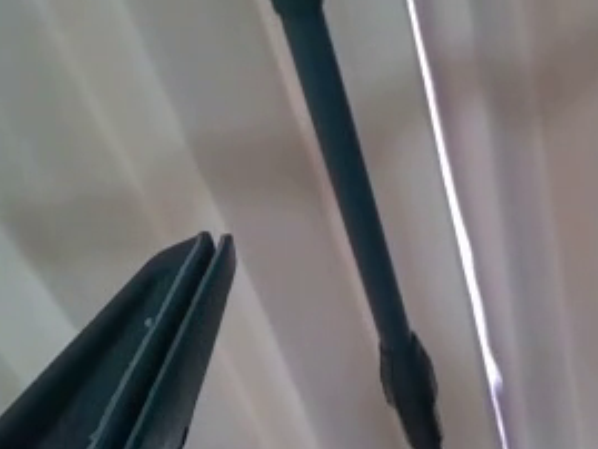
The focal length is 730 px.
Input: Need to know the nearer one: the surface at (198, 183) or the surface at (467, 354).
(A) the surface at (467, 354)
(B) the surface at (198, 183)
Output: B
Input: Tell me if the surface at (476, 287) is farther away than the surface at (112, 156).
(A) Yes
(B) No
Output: A
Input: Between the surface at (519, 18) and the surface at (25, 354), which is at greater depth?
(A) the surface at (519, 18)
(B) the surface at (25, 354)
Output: B
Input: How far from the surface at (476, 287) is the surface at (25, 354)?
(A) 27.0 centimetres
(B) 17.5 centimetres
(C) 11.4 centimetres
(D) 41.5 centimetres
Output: D
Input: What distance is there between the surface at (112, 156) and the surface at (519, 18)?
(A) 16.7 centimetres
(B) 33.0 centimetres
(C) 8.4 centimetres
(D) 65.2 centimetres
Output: B
